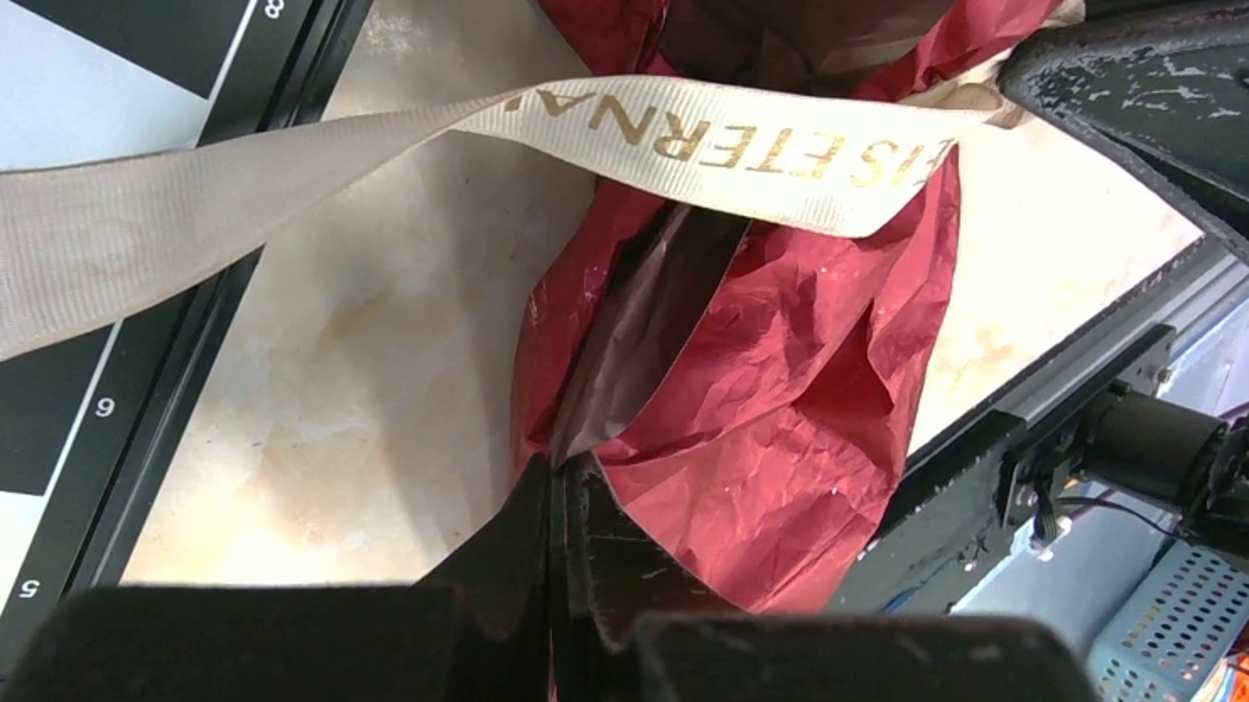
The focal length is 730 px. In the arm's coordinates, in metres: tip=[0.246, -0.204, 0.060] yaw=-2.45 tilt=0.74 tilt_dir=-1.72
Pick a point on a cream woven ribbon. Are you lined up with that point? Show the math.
Cream woven ribbon: pixel (2, 262)
Where the gripper would land, going straight down: (457, 387)
Gap right in the image ≈ -0.083 m
Gap up in the image ≈ 0.050 m
Image right, in the arm's axes = (cos(yaw), sin(yaw)) = (cos(-2.45), sin(-2.45)) = (-0.770, -0.638)
Image up, in the arm's axes = (-sin(yaw), cos(yaw)) = (0.638, -0.770)
Move = gap right * image right + gap up * image up = -0.083 * (-0.770, -0.638) + 0.050 * (0.638, -0.770) = (0.096, 0.014) m
Target = tip + move = (0.246, -0.204) + (0.096, 0.014) = (0.342, -0.190) m
Distance to move = sqrt(0.096^2 + 0.014^2) = 0.097 m
Lined up (within 0.02 m)? 0.097 >= 0.02, so no
